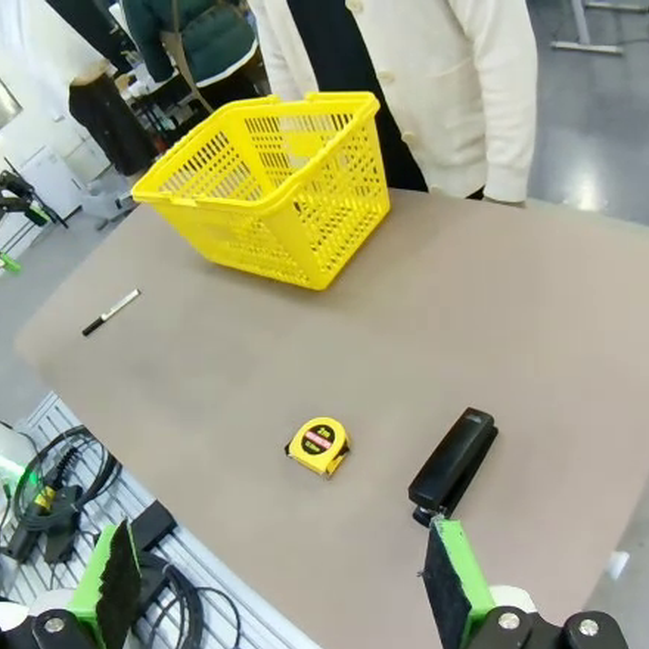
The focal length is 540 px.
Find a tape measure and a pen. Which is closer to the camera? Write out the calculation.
Tape measure: pixel (319, 446), depth: about 56.6 cm
Pen: pixel (89, 331), depth: about 98.1 cm
Depths: 56.6 < 98.1
Closer: tape measure
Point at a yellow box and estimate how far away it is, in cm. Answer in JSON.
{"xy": [319, 176], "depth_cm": 62.7}
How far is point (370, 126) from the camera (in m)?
0.658
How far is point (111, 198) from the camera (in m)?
3.679
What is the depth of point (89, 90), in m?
2.214
